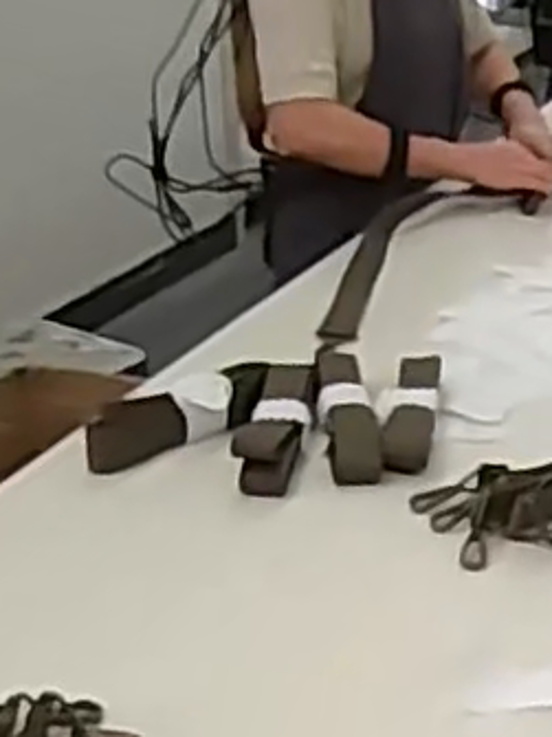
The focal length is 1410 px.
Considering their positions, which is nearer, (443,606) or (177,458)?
(443,606)

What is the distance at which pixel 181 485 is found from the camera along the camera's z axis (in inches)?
44.15

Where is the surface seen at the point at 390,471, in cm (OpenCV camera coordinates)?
(9.2, 8.3, 111.8)

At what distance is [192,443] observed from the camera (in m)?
1.161

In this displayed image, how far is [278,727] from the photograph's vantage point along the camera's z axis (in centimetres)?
82.3

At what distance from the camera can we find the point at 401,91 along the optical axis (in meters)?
1.805

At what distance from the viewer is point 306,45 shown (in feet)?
5.830

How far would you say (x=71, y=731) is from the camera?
2.665ft

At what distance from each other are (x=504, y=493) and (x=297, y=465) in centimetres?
18.7

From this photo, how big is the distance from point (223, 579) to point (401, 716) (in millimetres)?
214

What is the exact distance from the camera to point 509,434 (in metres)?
1.170

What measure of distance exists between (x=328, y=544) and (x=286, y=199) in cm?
93.9

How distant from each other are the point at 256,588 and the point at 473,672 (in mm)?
186

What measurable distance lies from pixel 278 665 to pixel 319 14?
1076 millimetres

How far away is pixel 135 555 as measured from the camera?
1038 mm

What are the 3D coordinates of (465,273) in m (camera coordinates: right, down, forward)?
(0.208, -0.104, 1.535)

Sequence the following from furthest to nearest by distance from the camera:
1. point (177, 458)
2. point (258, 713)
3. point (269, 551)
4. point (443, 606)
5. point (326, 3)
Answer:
point (326, 3), point (177, 458), point (269, 551), point (443, 606), point (258, 713)

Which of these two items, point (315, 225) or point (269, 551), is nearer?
point (269, 551)

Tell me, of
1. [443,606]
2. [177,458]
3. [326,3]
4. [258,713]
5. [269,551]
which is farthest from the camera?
[326,3]

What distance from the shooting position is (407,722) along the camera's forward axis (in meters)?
0.817

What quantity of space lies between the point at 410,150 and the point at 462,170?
0.247 ft

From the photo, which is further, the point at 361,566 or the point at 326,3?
the point at 326,3

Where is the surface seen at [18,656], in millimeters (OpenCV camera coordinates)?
(-165, 186, 920)
